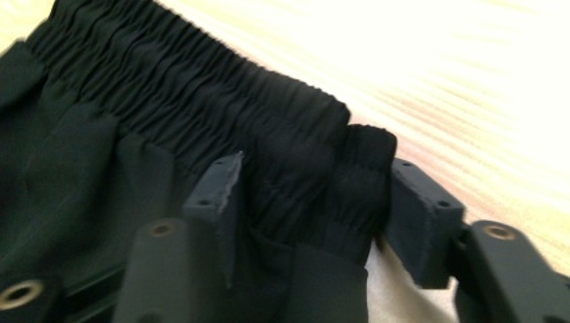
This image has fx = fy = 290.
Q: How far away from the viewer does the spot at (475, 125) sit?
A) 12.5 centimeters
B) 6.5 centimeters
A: A
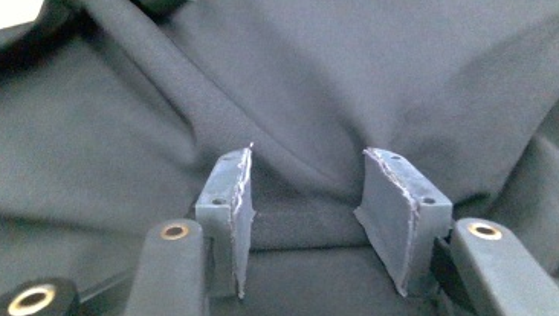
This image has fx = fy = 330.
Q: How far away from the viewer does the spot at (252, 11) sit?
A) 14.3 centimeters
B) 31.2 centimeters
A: A
